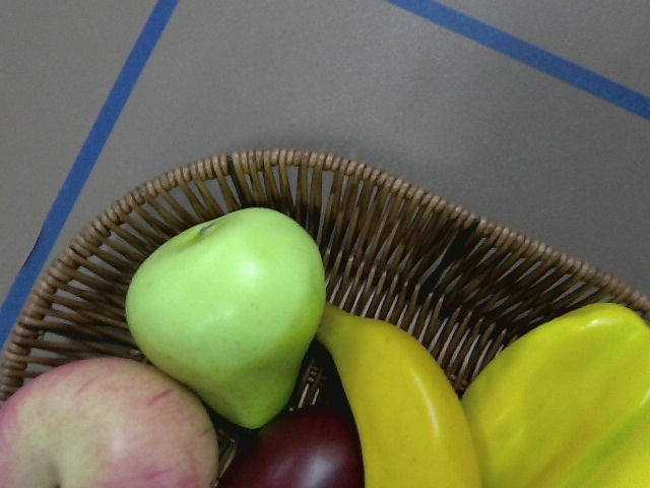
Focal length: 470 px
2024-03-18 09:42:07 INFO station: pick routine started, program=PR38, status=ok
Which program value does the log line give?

The log line gives the program as PR38.

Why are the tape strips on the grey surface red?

They're blue, not red.

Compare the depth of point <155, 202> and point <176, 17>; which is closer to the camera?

point <155, 202>

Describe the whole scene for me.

A brown wicker basket sits on a grey surface marked with strips of tape. Inside it are a green pear-shaped fruit, a pinkish apple, a dark red fruit, a banana and a yellow ribbed fruit. Some of the fruit is cut off by the edges of the picture.

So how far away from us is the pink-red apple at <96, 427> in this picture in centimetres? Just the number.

15.2

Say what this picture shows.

It shows several colourful fruits in a woven basket, seen from above.

